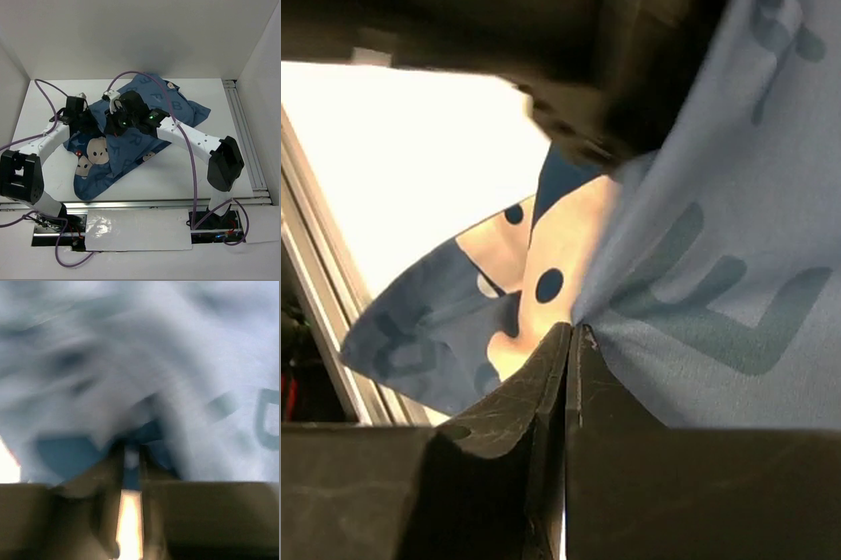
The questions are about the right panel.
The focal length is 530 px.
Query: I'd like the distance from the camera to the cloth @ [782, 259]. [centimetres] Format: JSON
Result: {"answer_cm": 19.7}
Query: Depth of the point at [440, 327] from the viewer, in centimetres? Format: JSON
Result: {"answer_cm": 39.0}
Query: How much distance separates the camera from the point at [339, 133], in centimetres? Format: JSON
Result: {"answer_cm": 46.4}
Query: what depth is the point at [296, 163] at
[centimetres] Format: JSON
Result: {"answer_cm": 48.3}
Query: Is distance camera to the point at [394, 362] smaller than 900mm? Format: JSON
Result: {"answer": true}
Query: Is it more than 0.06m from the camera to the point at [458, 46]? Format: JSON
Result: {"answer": true}
